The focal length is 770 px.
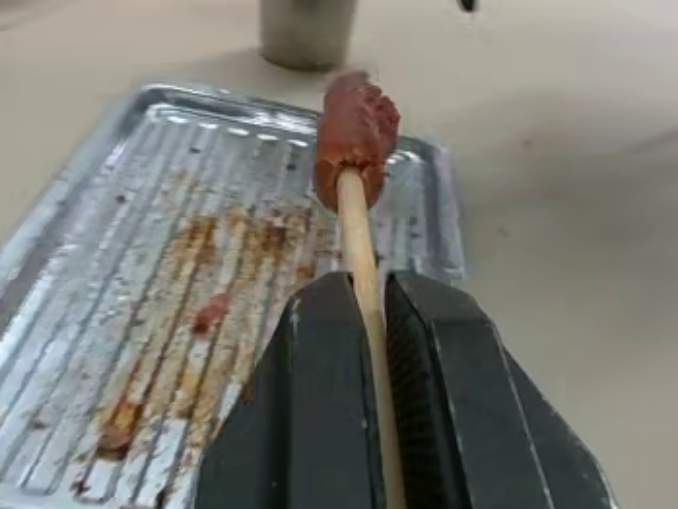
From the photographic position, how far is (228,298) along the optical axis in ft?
0.749

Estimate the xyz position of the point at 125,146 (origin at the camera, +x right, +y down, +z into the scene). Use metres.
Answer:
(-0.082, -0.042, 0.292)

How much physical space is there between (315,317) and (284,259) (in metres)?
0.168

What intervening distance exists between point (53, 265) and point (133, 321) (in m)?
0.035

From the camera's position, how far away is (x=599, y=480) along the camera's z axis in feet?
0.216

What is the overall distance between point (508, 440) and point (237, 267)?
0.596ft

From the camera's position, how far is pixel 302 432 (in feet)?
0.215

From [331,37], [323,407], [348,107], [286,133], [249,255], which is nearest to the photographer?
[323,407]

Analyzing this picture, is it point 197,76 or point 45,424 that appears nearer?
point 45,424

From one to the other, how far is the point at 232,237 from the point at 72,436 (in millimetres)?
93

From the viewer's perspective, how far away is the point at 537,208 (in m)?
0.302

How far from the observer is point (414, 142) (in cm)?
32.4

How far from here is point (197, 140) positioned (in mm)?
304

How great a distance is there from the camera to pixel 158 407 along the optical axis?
19.1cm

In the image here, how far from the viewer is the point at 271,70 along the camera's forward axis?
398mm

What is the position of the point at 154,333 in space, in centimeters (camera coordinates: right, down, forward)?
(-5.1, 2.2, 21.2)

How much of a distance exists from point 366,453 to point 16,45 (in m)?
0.381

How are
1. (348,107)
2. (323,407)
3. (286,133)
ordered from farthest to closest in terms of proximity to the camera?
1. (286,133)
2. (348,107)
3. (323,407)

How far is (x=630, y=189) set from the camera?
1.072 feet

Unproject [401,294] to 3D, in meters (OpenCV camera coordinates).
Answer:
(0.007, 0.004, 0.088)

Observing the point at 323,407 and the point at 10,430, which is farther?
the point at 10,430

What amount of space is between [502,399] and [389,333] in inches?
0.88
